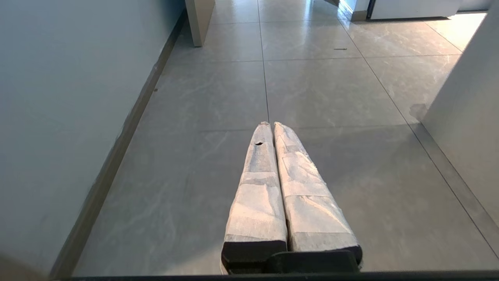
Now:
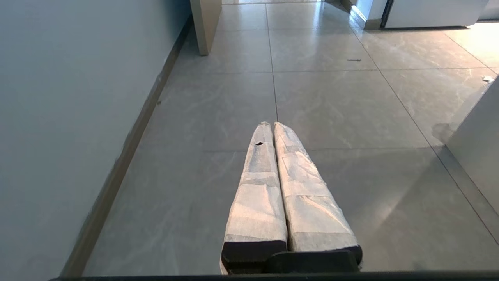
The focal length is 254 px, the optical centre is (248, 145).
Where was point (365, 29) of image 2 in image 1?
[351, 20]
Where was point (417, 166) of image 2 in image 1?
[394, 140]
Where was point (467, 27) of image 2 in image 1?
[448, 18]
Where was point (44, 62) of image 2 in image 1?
[53, 42]
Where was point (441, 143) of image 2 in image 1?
[417, 120]
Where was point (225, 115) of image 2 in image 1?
[218, 99]
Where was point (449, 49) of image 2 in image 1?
[430, 38]
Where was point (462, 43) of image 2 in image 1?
[442, 33]
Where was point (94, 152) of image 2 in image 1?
[97, 129]
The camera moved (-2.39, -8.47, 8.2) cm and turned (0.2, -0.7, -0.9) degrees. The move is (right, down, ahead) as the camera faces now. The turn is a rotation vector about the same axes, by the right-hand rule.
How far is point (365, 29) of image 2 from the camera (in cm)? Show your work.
In image 1: (351, 20)
Lens distortion: small
Corrected for the turn = (351, 20) rotated by (-0.2, 0.7, 0.9) degrees = (356, 22)
Disparity in x = 356 - 365 = -9 px, too small to triangulate
Depth by eye: about 187.2 cm
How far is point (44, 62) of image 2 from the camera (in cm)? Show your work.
In image 1: (53, 42)
Lens distortion: small
Corrected for the turn = (53, 42) rotated by (-0.2, 0.7, 0.9) degrees = (60, 41)
Disparity in y = 41 - 62 = -21 px
Pixels from centre = 41 - 145 = -104 px
Depth = (focal length * move down - pixels from centre * move ahead) / disparity = (254 * (-8.47) - (-104) * 8.2) / (-21) = (-2151.38 - (-852.8)) / (-21) = -1298.58 / (-21) = 61.8 cm
